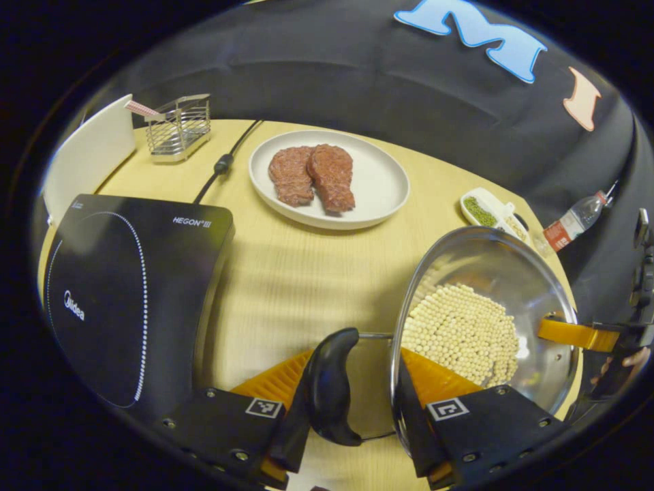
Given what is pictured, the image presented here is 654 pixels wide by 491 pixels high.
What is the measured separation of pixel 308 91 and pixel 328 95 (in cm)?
4.3

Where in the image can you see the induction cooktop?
(127,293)

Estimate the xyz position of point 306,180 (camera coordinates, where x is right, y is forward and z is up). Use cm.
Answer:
(-2.7, 26.3, 9.3)

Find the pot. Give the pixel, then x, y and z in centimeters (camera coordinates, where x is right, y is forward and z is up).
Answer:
(488,300), at (19.9, 20.9, -7.8)

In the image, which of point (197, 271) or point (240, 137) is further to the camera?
point (240, 137)

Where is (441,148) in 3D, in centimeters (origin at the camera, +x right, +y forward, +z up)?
(28.2, 44.7, 28.7)

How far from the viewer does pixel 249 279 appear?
192 millimetres

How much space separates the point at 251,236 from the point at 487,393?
238mm

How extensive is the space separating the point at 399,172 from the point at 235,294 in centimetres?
29.5

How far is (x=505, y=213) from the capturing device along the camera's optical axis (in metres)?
0.349

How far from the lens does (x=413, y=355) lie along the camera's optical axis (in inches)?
4.56

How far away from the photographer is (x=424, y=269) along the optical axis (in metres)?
0.141

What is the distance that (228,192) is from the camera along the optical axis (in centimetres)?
25.4

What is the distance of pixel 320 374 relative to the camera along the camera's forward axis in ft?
0.310

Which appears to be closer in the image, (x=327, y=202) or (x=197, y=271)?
(x=197, y=271)

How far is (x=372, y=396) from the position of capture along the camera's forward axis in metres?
0.144

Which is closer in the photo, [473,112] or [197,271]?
[197,271]

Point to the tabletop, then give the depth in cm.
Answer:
(304,273), 20.9 cm

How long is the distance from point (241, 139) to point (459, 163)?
0.535 meters

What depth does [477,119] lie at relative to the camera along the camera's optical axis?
0.351 metres
